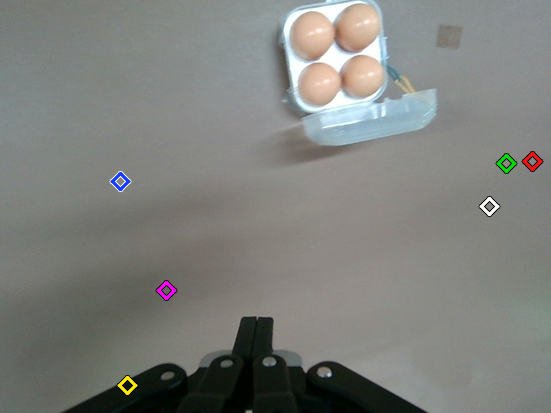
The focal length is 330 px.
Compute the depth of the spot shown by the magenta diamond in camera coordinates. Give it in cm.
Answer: around 41 cm
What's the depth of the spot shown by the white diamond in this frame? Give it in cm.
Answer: around 45 cm
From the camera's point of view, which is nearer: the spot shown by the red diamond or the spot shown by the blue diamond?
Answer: the spot shown by the blue diamond
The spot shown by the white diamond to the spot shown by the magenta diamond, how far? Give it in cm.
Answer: around 44 cm
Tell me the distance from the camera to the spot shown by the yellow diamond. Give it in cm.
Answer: around 10 cm
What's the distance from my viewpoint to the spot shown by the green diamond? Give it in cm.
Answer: around 43 cm
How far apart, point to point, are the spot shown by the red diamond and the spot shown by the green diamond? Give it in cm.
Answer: around 4 cm
